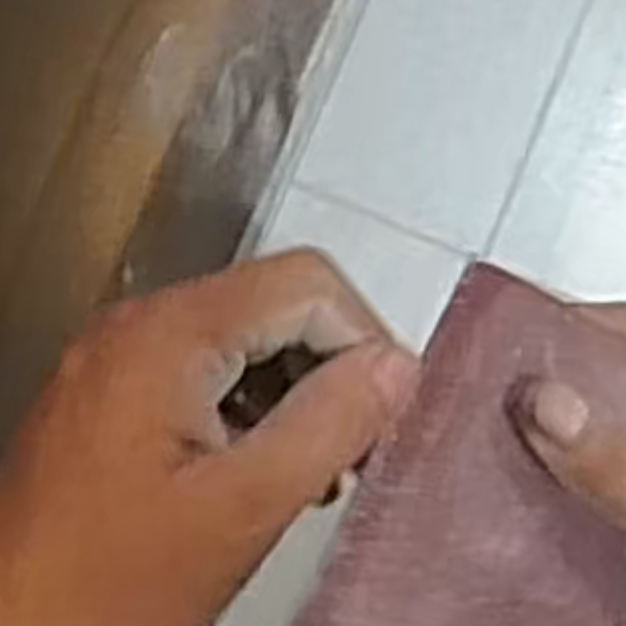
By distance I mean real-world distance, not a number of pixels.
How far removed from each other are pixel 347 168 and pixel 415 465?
0.930 meters

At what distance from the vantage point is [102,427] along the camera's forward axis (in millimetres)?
307

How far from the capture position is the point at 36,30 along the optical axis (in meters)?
0.442

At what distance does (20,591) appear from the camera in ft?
0.971

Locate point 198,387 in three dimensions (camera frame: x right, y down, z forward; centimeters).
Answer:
(-2.6, 1.7, 31.8)

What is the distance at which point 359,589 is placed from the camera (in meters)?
0.341

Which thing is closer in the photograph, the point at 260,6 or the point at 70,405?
the point at 70,405

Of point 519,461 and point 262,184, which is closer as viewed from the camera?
point 519,461

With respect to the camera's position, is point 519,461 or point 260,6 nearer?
point 519,461

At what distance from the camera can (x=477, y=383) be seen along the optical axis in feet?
1.119

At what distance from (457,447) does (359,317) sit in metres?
0.040

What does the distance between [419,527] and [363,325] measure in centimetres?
5.1

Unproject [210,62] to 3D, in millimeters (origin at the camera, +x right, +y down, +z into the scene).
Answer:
(-32, -79, 441)

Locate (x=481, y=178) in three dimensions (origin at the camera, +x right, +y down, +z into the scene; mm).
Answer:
(154, -123, 1272)

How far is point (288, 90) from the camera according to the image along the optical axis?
1.443 feet

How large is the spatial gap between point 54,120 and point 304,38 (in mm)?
82

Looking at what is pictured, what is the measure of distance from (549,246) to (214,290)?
3.197 feet

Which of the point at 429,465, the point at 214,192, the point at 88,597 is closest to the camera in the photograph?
the point at 88,597

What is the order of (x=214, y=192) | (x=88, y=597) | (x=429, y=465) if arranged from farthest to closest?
(x=214, y=192)
(x=429, y=465)
(x=88, y=597)

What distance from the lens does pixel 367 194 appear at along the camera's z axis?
4.135ft

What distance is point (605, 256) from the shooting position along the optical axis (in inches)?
50.11

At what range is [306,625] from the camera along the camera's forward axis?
343 mm

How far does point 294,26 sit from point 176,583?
20.2 cm
